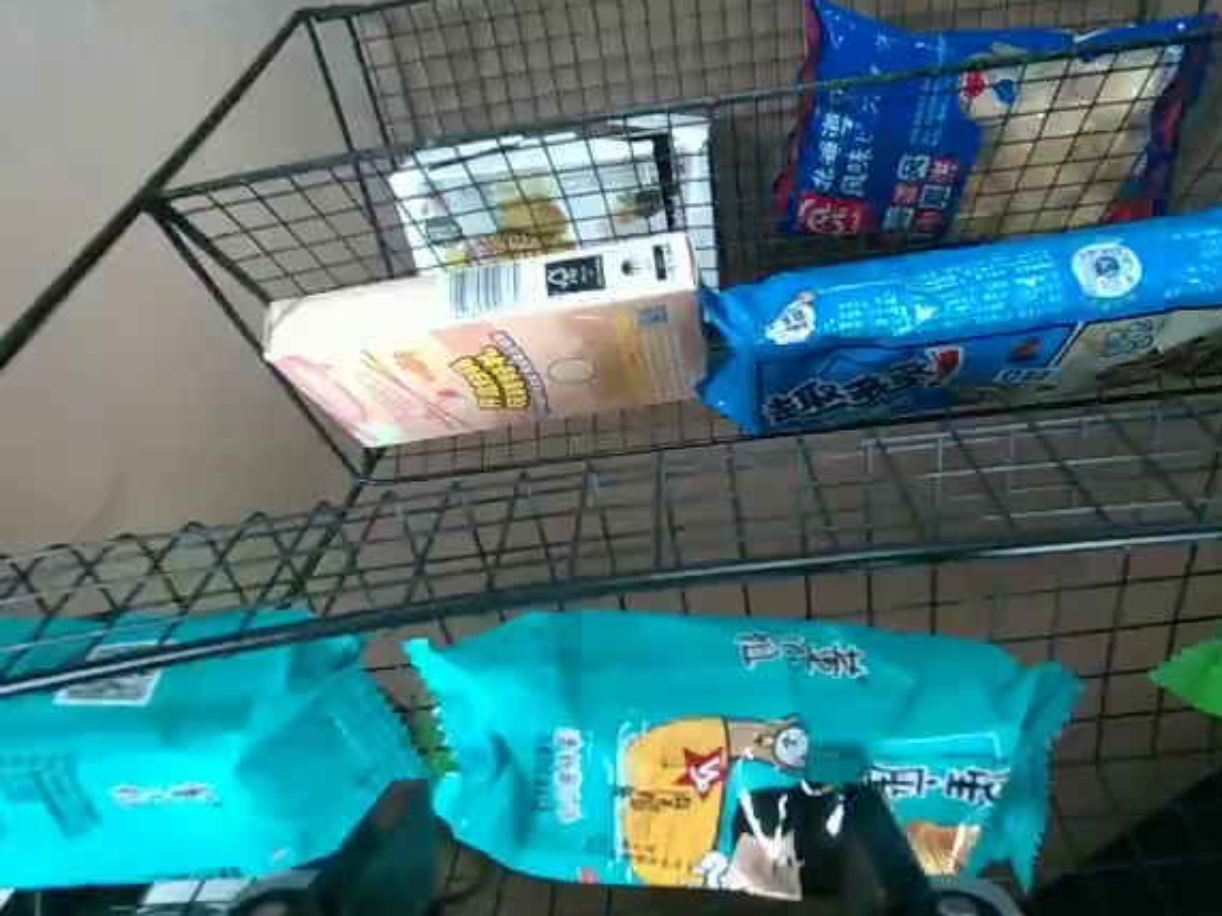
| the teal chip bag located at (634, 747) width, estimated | 0.05 meters |
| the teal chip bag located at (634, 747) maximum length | 0.11 meters |
